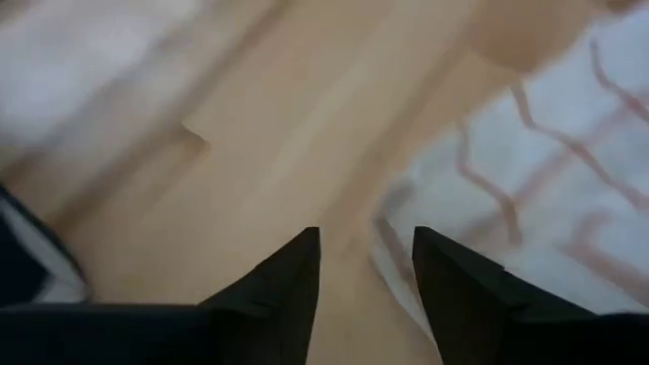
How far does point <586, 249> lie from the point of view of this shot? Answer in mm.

151

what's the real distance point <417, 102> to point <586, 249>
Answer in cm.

11.1

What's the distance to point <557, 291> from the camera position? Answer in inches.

5.6

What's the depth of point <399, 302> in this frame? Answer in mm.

143

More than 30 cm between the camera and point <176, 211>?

No

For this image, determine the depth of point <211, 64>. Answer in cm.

20.8

